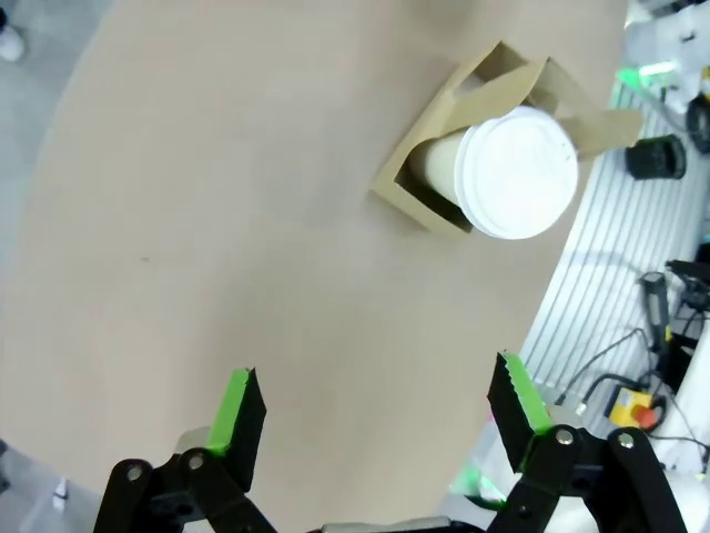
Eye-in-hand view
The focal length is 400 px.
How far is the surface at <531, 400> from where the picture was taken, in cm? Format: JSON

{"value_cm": 10.2}

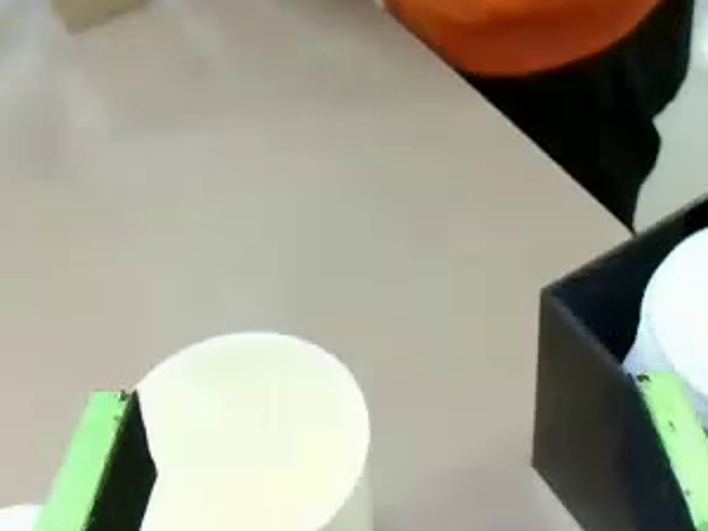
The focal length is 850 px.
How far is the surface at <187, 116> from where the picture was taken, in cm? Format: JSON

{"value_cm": 67.0}

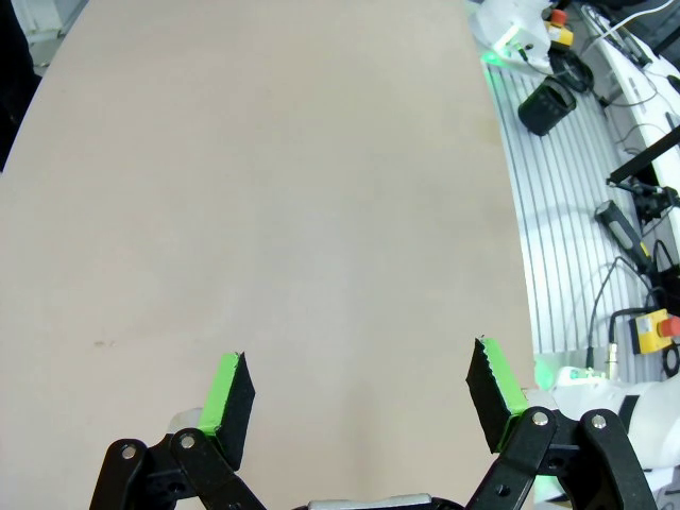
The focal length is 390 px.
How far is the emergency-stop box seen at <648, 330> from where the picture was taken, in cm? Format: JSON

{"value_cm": 56.0}

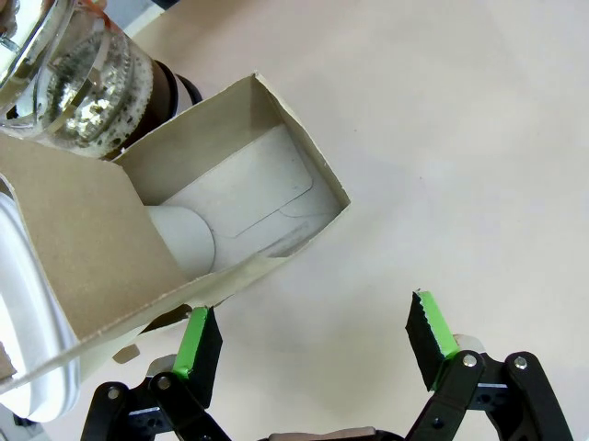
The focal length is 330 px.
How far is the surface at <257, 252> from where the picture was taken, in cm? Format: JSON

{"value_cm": 24.9}

